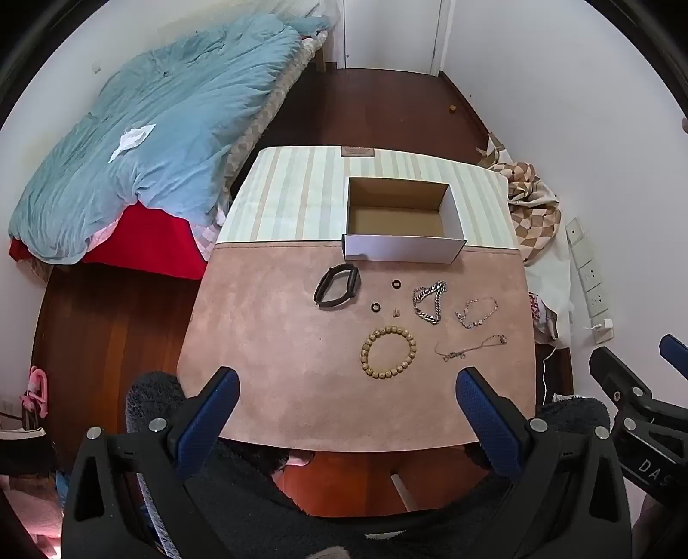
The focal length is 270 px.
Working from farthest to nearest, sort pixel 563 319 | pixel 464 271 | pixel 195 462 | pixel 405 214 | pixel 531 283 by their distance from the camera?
pixel 531 283
pixel 563 319
pixel 405 214
pixel 464 271
pixel 195 462

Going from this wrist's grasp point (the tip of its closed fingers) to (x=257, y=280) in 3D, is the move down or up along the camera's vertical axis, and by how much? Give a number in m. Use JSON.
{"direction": "up", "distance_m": 0.054}

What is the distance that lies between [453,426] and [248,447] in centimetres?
29.6

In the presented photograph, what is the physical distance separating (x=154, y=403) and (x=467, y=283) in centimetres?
51.5

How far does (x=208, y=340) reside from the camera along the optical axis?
0.36m

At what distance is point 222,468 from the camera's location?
25.8 cm

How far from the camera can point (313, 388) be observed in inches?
13.37

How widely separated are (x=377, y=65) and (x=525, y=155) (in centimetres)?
172.4

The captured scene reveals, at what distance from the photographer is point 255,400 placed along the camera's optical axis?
1.085 feet

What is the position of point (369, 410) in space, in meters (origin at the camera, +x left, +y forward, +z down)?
(-0.032, 0.326, 0.159)

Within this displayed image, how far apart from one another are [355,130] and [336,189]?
106.2cm

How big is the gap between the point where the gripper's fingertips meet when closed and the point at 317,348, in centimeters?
24.0

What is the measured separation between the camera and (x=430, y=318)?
1.235ft

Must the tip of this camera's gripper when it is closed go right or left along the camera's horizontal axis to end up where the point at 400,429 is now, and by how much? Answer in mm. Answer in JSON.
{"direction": "right", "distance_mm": 74}

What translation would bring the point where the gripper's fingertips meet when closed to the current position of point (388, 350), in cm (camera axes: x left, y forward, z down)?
(-5.9, 22.9, 4.7)

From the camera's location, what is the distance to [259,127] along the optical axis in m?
0.64

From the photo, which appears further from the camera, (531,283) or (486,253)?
(531,283)

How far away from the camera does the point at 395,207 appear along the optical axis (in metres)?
0.46

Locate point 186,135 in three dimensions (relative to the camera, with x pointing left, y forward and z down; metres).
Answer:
(0.323, 0.392, -0.317)

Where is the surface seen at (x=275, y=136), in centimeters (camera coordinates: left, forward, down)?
(39.6, 126.3, -87.0)

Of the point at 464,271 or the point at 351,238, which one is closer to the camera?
the point at 351,238

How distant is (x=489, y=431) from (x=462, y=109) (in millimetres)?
2123

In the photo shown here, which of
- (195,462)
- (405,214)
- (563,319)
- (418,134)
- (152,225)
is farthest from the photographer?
(418,134)

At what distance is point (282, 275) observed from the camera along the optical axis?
0.41 metres

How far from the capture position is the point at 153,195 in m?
0.39

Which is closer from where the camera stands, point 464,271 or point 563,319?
point 464,271

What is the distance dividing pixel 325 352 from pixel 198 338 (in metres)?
0.20
